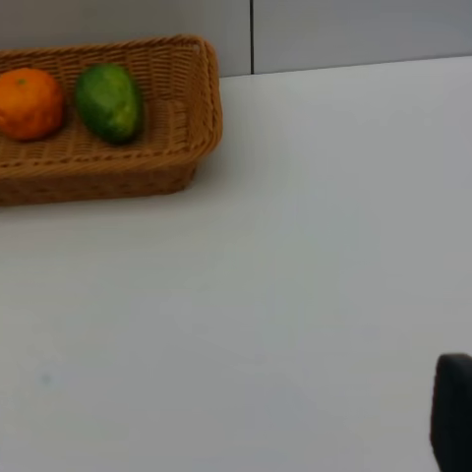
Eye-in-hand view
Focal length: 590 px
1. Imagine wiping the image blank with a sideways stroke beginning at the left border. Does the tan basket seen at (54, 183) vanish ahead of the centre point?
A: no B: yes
B
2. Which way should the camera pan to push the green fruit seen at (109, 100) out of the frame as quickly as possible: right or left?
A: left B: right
B
